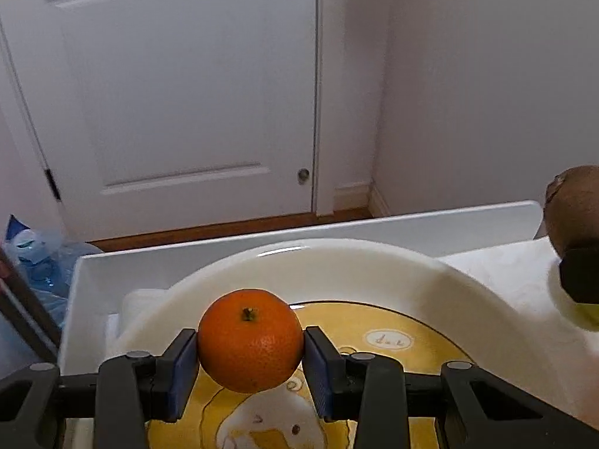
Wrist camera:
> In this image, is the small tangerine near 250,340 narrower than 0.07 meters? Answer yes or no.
yes
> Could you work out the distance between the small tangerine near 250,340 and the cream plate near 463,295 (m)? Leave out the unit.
0.109
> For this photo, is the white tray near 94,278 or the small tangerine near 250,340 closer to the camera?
small tangerine
